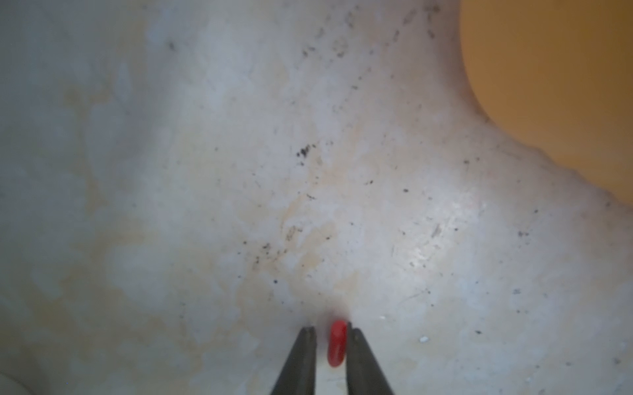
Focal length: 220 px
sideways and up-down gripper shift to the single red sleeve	Right 0.2 in; down 0.0 in
